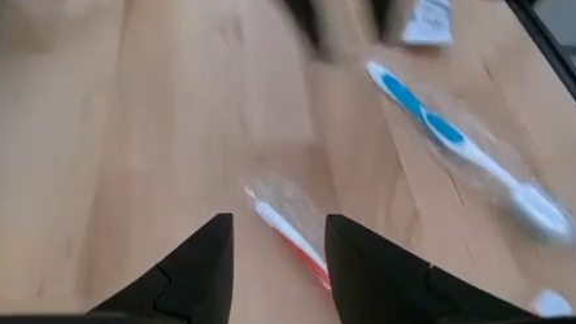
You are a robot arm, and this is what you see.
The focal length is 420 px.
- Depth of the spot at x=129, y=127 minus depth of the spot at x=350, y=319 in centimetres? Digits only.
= 16.8
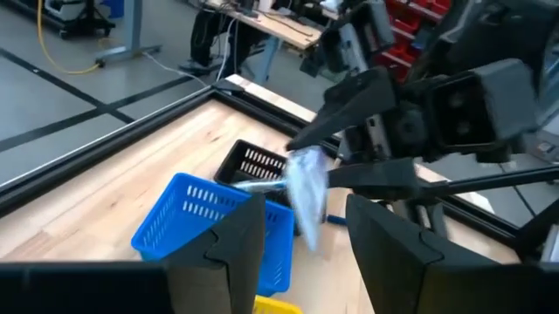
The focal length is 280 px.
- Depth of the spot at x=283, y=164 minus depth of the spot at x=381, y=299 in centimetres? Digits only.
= 37.6
